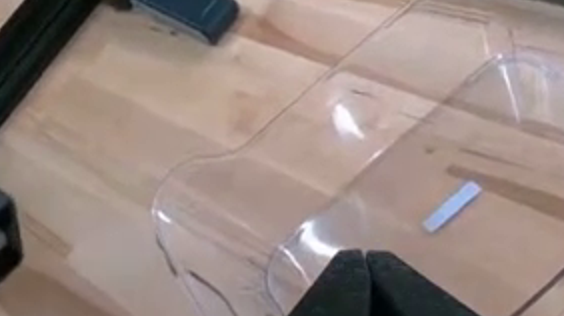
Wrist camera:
Q1. Report the depth value at the surface at 53,59. (in centimetres) Return JSON.
A1. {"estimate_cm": 63.2}

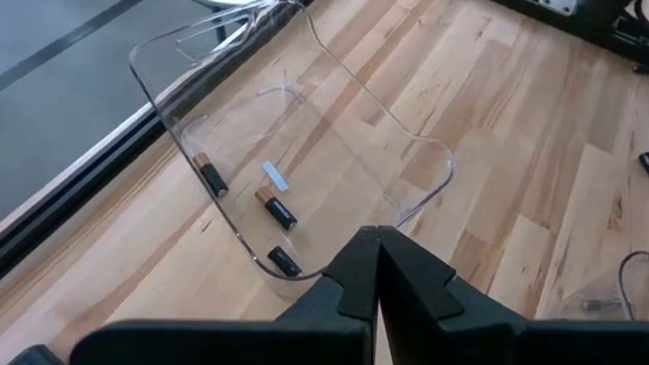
Q2. Report the depth value at the surface at 588,152. (in centimetres) Return JSON.
A2. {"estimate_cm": 43.1}

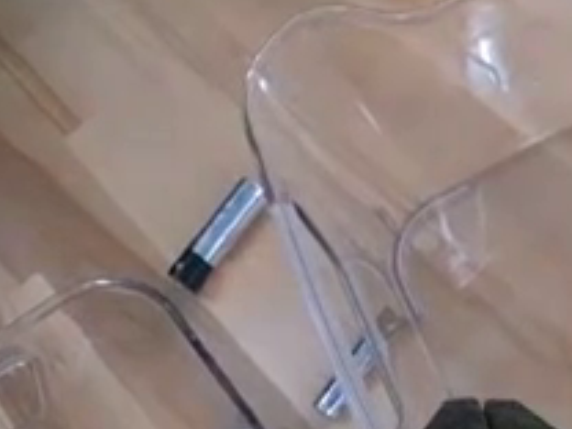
Q3. Report the depth value at the surface at 287,28. (in centimetres) Return JSON.
A3. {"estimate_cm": 41.2}

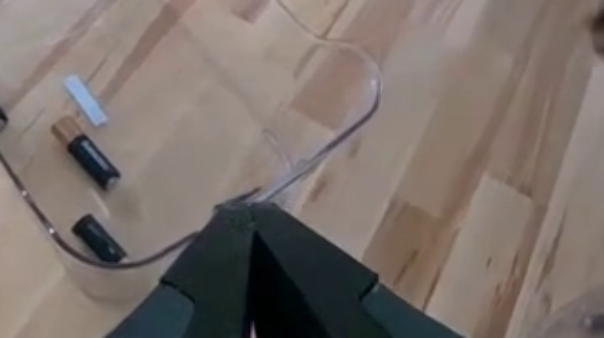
Q4. Report the depth value at the surface at 106,203. (in centimetres) Return JSON.
A4. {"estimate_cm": 34.6}

